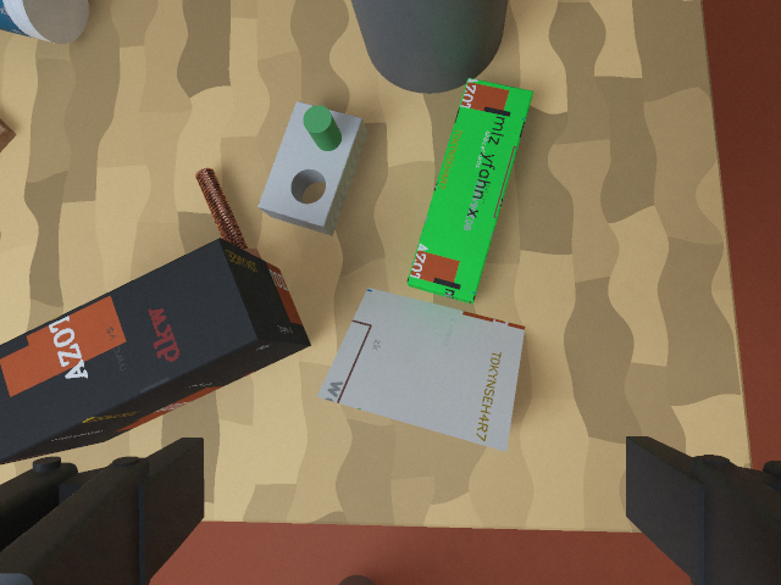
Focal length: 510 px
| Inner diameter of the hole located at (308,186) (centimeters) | 2.1 cm |
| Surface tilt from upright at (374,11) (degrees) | 1° |
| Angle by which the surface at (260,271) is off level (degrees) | 90° |
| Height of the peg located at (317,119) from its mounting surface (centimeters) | 2.4 cm |
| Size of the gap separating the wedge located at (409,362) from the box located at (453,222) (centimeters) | 0.5 cm |
